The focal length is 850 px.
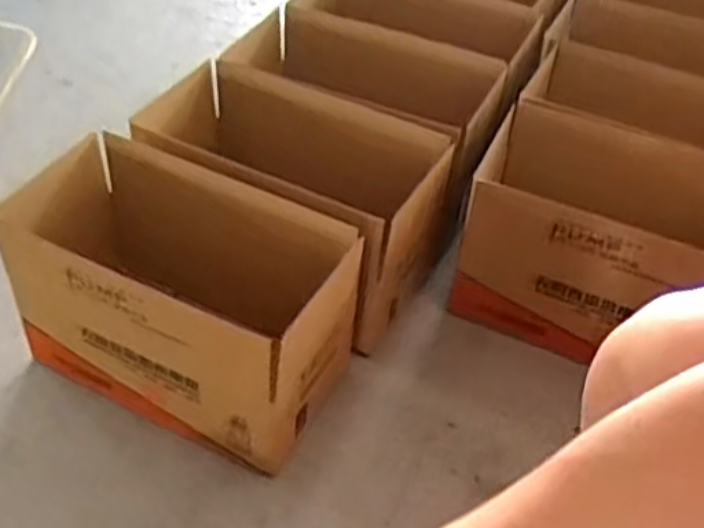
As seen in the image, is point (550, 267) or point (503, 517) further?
point (550, 267)

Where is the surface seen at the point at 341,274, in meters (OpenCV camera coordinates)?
(-0.010, 0.010, 0.837)

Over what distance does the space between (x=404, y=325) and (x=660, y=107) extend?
45.2 centimetres

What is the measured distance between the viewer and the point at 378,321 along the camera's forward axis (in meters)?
1.008

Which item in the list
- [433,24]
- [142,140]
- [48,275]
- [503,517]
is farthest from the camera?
[433,24]

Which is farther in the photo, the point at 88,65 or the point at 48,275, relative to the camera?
the point at 88,65

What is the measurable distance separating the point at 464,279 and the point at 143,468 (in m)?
0.424

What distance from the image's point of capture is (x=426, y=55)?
1100 mm

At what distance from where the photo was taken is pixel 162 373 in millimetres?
863

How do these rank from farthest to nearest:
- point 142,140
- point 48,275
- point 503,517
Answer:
point 142,140 > point 48,275 > point 503,517

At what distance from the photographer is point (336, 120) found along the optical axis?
1022 millimetres

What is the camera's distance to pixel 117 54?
1422 mm

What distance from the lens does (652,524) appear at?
0.331m

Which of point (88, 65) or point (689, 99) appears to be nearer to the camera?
point (689, 99)

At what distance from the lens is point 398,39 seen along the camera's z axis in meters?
1.086

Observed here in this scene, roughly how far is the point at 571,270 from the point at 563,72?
0.339 m

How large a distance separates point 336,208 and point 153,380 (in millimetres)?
260

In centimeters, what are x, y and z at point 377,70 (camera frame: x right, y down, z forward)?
(3.5, -26.3, 115.9)

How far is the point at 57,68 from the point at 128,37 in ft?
0.422

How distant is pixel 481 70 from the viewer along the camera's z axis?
110.0cm

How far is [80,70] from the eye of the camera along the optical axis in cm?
140.2

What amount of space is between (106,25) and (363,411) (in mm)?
859

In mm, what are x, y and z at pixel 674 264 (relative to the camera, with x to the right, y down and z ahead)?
(345, 1, 919)
